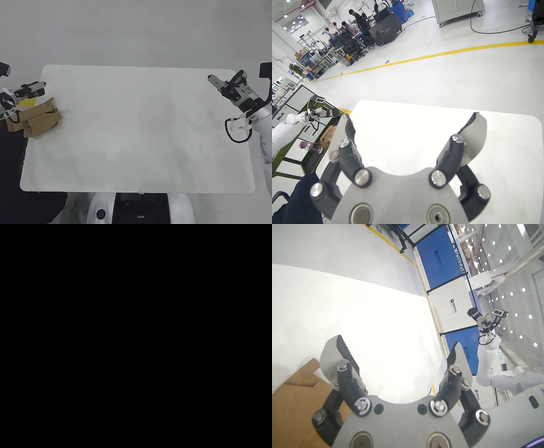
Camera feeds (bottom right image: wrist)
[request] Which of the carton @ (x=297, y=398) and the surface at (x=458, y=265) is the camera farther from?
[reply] the surface at (x=458, y=265)
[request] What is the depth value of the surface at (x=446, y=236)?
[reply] about 258.8 centimeters
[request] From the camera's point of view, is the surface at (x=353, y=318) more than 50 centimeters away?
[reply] no
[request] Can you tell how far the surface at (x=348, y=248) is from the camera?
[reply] about 107.3 centimeters
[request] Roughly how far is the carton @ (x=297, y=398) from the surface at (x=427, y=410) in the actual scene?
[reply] about 20.9 centimeters
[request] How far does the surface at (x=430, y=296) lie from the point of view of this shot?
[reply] about 326.7 centimeters
